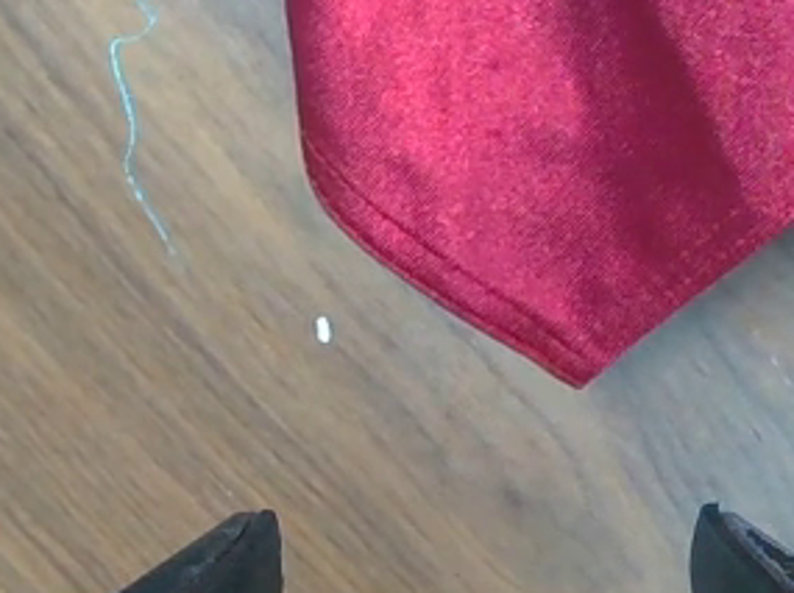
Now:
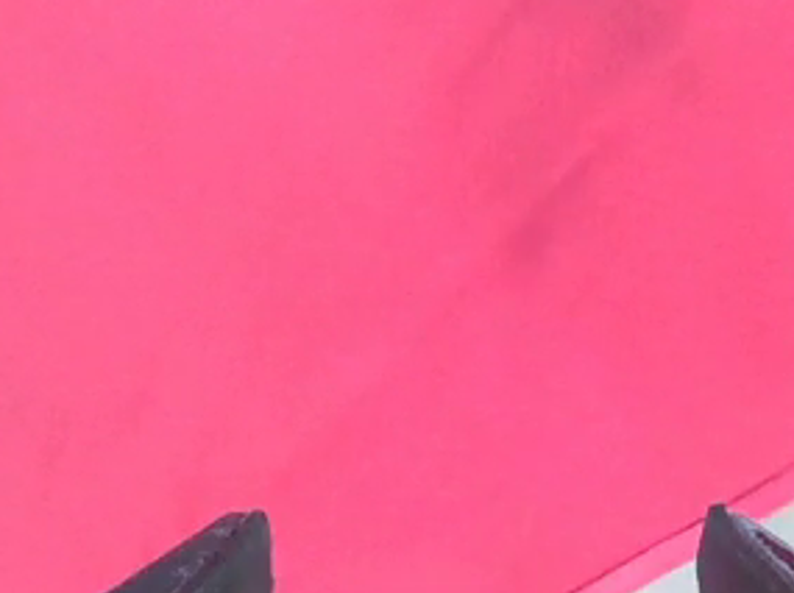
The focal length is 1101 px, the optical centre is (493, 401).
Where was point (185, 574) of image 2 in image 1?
on the gripper
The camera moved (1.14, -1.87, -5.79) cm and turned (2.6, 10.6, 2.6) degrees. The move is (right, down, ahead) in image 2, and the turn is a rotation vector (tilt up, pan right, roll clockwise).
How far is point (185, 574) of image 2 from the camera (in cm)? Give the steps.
In image 1: it moves with the camera, so can't triangulate
Estimated depth ≈ 11.7 cm
